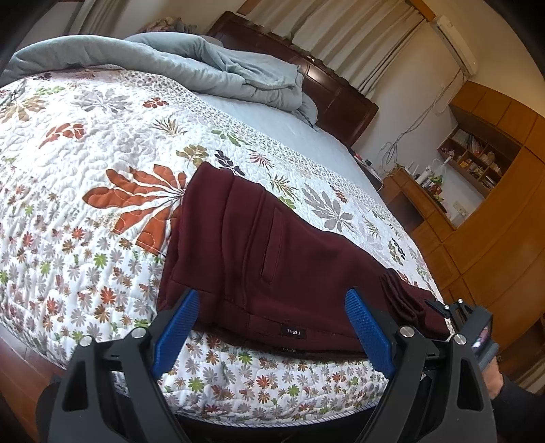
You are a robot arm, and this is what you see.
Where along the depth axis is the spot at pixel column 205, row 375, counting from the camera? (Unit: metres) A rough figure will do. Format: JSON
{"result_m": 0.14}
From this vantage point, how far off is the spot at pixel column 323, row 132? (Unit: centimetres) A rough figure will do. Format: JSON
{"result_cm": 160}
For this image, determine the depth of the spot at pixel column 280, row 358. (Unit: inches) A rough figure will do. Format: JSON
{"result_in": 7}
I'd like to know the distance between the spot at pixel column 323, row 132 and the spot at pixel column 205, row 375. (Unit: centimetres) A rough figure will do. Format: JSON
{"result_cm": 182}
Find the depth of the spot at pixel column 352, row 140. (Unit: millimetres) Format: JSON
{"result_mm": 1876}
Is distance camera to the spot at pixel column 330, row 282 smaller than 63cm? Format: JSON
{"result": true}
